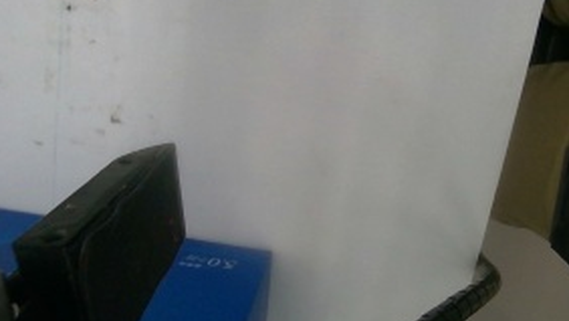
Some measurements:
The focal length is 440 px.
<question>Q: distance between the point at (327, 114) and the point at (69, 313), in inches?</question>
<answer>My estimate is 9.0 in.</answer>
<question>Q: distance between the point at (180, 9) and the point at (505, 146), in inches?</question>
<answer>My estimate is 8.9 in.</answer>
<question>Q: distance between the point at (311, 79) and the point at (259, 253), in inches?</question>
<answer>My estimate is 4.9 in.</answer>
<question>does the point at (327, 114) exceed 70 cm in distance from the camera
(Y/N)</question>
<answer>N</answer>
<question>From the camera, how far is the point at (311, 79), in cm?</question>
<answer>About 27.8 cm from the camera.</answer>
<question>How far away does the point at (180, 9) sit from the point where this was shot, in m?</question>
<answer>It's roughly 0.278 m from the lens.</answer>
